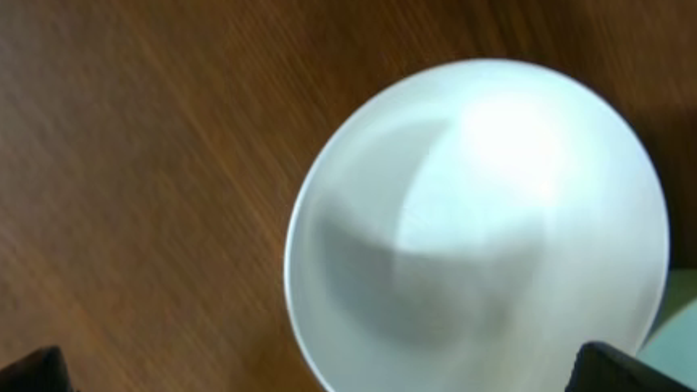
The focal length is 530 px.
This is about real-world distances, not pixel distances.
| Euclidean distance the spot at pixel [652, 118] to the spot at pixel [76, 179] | 222 mm |
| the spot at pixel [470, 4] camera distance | 197 mm |
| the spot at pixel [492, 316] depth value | 202 mm |
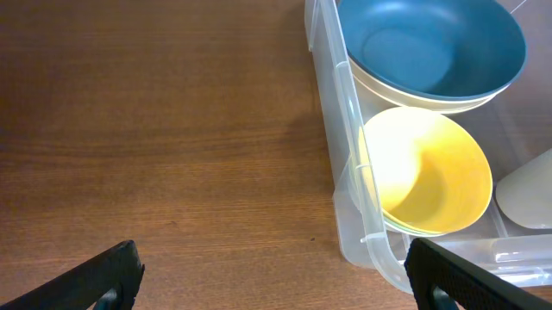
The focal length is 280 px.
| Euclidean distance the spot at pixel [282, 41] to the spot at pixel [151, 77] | 183 mm |
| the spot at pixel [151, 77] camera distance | 358 mm |
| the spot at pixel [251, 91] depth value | 355 mm |
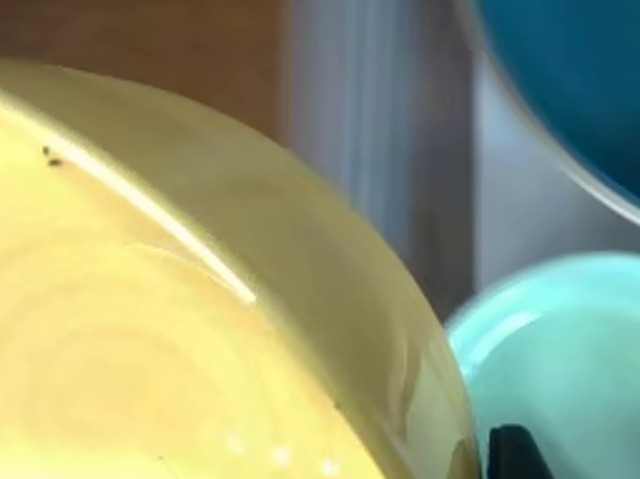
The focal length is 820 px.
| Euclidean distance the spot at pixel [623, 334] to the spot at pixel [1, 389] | 192 mm |
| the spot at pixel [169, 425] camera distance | 132 mm |
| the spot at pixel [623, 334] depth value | 260 mm |
